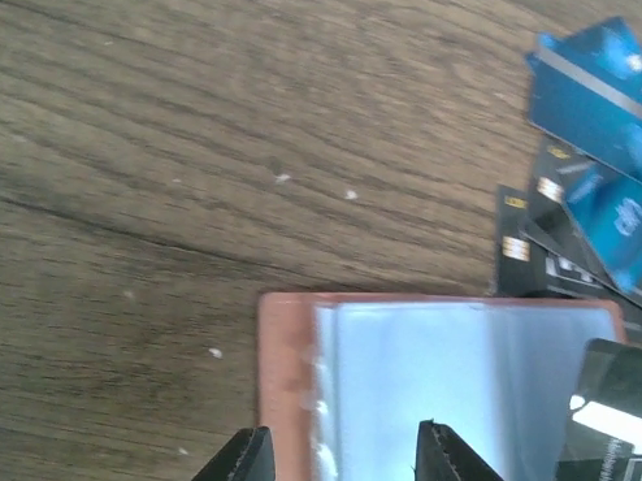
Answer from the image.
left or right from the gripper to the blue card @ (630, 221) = Right
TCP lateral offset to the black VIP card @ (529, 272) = 0.08 m to the right
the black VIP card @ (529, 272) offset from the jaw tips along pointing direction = 0.12 m
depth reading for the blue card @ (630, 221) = 0.24 m
